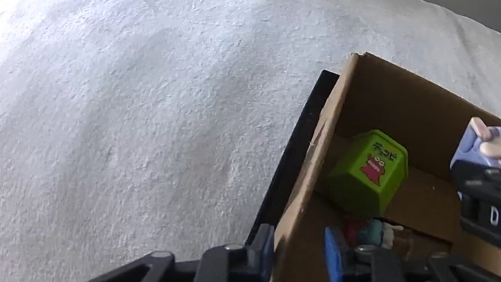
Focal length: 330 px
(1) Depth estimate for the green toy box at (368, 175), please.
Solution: Its depth is about 234 millimeters.
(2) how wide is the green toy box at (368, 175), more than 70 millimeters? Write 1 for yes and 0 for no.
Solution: 0
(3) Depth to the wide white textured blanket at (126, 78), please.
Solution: Close to 323 millimeters.
